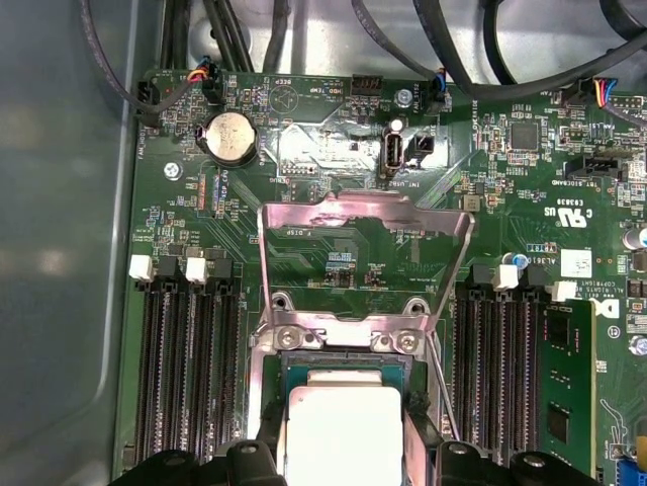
What is the distance between the camera and the spot at 16,406? Reply in plain English.
In this image, the depth of the spot at 16,406 is roughly 108mm.

What is the distance between the camera and the spot at 561,315? Reply in plain English.
In this image, the depth of the spot at 561,315 is roughly 146mm.

What is the distance between the camera and the spot at 236,451? Reply in plain English.
In this image, the depth of the spot at 236,451 is roughly 98mm.

What is the distance between the camera and the spot at 203,15? Reply in plain English.
In this image, the depth of the spot at 203,15 is roughly 186mm.

What is the distance between the camera and the spot at 339,461? Reply in plain English.
In this image, the depth of the spot at 339,461 is roughly 138mm.

What is the distance between the camera and the spot at 604,414? Reply in plain English.
In this image, the depth of the spot at 604,414 is roughly 162mm.

What's the distance from my viewpoint to the spot at 572,84? Reply in plain English.
The distance between the lens and the spot at 572,84 is 166mm.

Kindly provide the distance between the spot at 16,406 and the spot at 236,451. Reply in plain English.
As the crow flies, the spot at 16,406 to the spot at 236,451 is 64mm.

